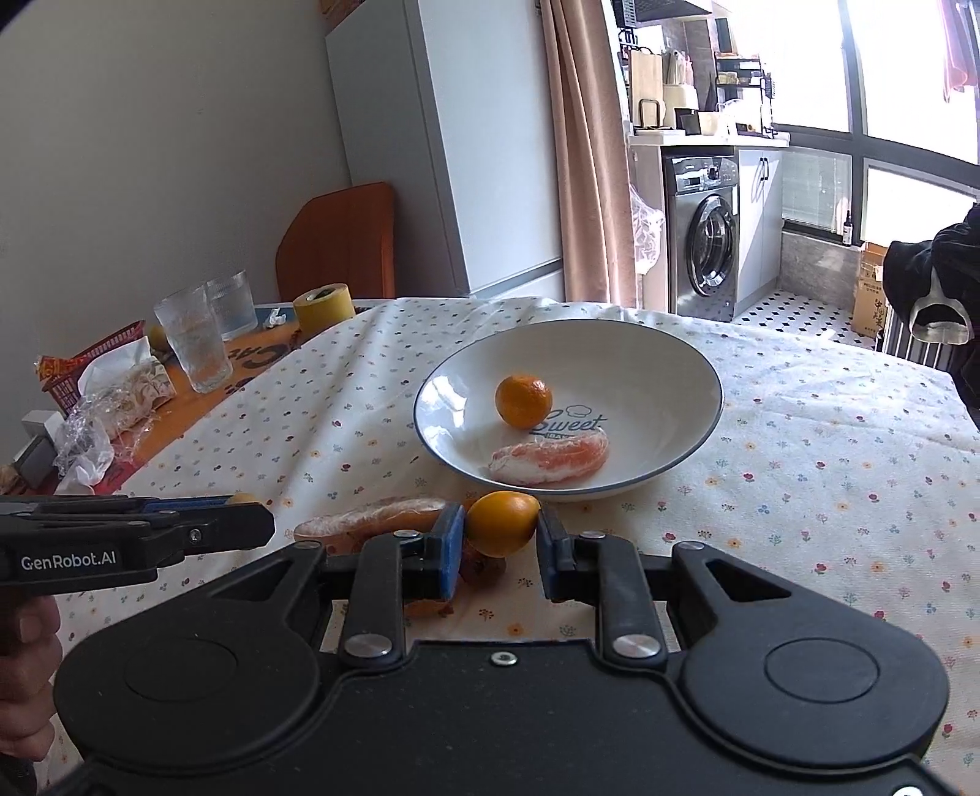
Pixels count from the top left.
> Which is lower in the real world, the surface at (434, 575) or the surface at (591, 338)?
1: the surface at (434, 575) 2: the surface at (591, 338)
2
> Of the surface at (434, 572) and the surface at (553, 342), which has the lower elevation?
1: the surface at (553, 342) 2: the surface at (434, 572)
1
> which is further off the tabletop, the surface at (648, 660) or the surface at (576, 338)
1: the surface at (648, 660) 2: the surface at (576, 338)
1
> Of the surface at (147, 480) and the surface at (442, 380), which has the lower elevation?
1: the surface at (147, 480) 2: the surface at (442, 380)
1
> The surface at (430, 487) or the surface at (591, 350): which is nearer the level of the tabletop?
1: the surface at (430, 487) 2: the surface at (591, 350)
1
